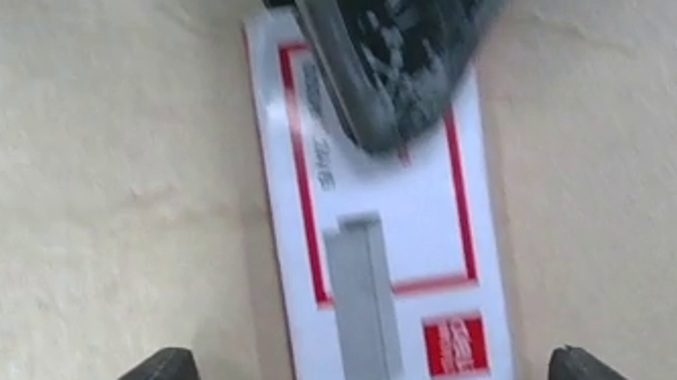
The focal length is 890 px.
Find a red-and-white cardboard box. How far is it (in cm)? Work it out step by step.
Position in the image: (385, 224)
Opposite edges: (279, 263), (493, 233)
Size in the image = √((493 - 279)² + (263 - 233)²) = 216 px
Real size ≈ 3.7 cm
Distance = focal length × real size / size in the image = 890 × 3.7 / 216 = 15.2 cm
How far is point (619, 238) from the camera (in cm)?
16.4
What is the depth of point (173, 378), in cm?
13.0
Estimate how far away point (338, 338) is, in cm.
15.1
